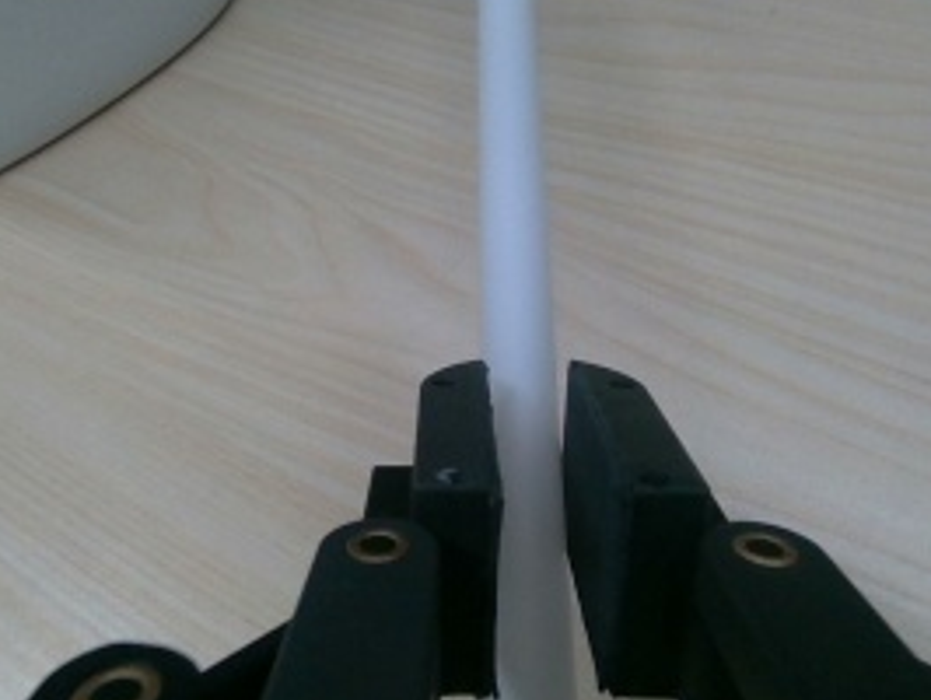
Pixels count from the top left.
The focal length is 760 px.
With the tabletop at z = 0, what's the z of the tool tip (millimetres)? 54 mm.
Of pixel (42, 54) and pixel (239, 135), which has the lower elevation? Pixel (239, 135).
